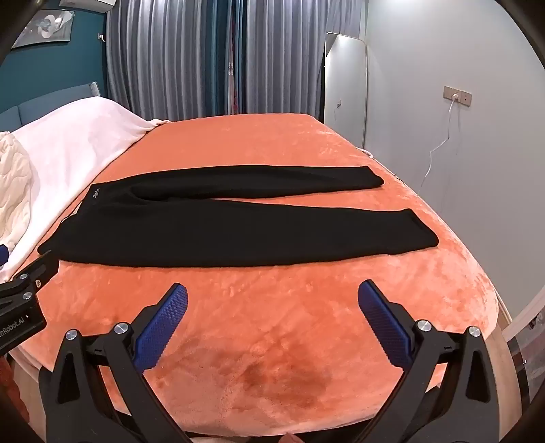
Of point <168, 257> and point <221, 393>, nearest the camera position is point <221, 393>.
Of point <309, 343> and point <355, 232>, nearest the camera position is point <309, 343>.
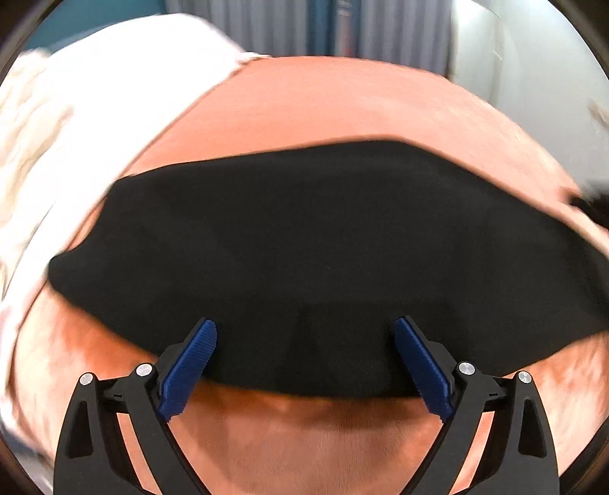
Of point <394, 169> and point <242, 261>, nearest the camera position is point <242, 261>.
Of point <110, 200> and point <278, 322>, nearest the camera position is point <278, 322>.
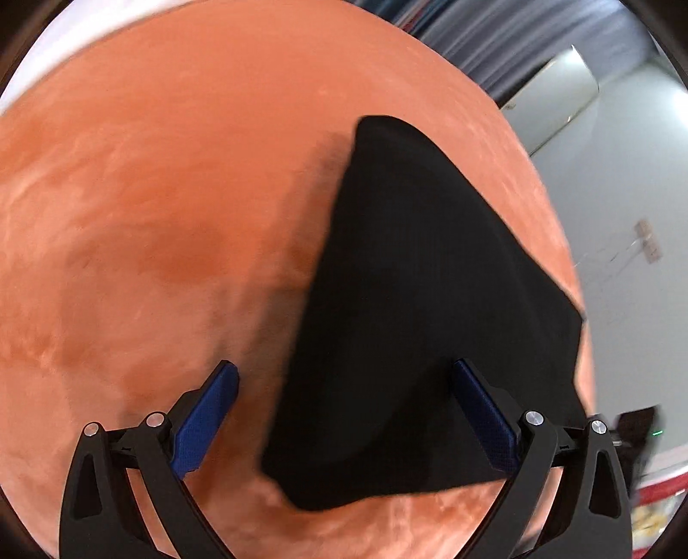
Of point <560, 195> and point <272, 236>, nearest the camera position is point <272, 236>.
